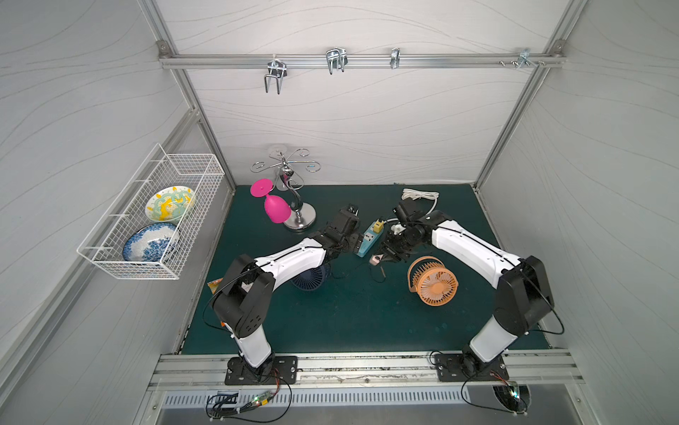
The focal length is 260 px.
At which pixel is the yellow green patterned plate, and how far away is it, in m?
(168, 204), 0.715 m
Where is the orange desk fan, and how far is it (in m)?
(435, 284), 0.823 m
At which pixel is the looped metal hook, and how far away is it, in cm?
(336, 57), 78.3 cm
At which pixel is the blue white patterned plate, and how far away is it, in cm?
(148, 243), 63.7 cm
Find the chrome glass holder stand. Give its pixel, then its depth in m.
(302, 215), 1.119 m
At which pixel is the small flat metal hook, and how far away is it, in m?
(394, 61), 0.800 m
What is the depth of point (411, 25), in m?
0.77
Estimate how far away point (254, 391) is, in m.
0.72
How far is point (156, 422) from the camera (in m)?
0.68
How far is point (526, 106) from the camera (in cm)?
94.3
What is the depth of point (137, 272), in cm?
57.5
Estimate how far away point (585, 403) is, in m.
0.70
